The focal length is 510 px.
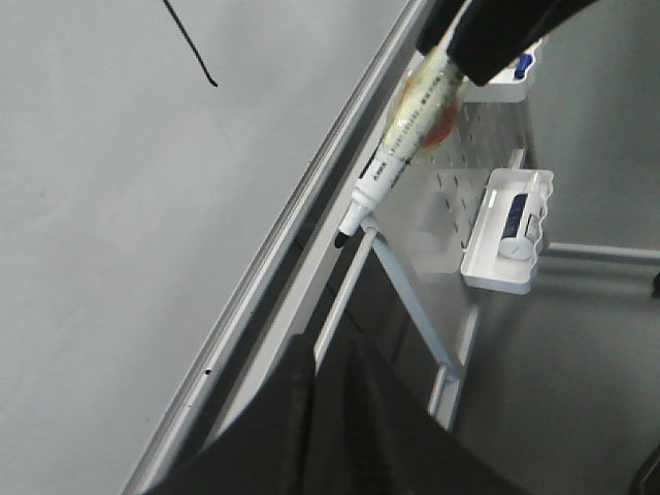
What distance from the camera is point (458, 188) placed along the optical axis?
646 millimetres

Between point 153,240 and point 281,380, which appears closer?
point 281,380

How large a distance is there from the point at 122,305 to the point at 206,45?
0.139 meters

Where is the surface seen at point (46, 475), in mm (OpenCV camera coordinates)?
(-115, 101, 208)

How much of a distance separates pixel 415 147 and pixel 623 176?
1.272m

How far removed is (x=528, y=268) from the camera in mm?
641

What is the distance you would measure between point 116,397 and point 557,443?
0.913m

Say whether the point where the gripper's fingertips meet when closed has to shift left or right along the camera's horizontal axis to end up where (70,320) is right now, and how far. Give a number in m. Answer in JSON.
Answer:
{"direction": "left", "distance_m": 0.108}

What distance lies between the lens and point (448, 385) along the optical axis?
0.643 metres

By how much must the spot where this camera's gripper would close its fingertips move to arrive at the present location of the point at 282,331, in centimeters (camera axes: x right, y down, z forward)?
(-3.1, 3.4, 21.1)

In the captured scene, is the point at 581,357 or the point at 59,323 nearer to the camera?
the point at 59,323

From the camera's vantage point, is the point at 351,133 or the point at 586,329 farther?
the point at 586,329

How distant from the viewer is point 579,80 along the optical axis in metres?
1.525

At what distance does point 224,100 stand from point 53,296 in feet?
0.444

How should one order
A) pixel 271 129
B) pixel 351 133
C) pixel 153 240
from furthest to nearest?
pixel 351 133
pixel 271 129
pixel 153 240

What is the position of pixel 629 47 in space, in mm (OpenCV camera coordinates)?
(897, -537, 1541)

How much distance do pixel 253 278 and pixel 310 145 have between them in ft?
0.351

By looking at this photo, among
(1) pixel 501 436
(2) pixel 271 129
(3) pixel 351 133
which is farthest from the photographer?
(1) pixel 501 436

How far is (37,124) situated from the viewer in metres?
0.198

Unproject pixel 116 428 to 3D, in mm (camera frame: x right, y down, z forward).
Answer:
(-99, 93, 236)

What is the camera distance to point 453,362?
63.0 centimetres

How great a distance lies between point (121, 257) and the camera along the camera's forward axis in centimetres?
23.3

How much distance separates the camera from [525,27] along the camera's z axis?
176mm

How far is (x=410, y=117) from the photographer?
0.195 metres

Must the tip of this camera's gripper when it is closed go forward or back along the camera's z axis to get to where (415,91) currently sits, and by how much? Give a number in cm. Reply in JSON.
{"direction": "forward", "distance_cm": 7.7}

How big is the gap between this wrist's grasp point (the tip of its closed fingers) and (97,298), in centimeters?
14.8

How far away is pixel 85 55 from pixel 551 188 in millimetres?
636
